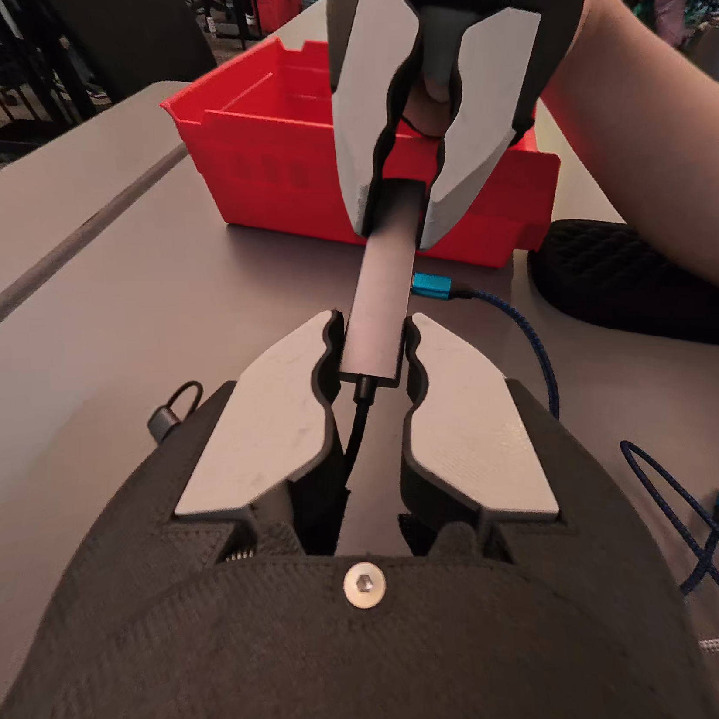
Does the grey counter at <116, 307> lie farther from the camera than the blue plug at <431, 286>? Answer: Yes
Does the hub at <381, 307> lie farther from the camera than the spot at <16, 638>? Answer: No
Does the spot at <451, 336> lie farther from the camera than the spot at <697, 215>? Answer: No
